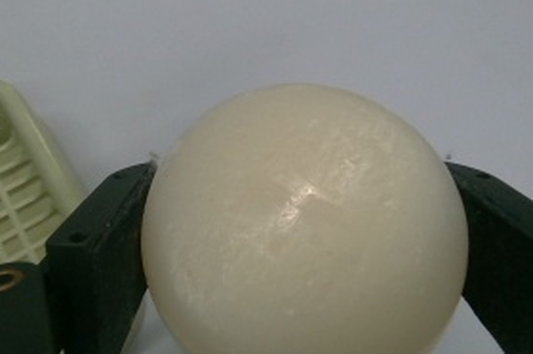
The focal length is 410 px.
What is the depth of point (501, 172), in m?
0.19
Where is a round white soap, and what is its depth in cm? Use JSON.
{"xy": [305, 233], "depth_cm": 7.0}
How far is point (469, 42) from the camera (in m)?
0.23
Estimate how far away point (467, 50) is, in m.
0.23
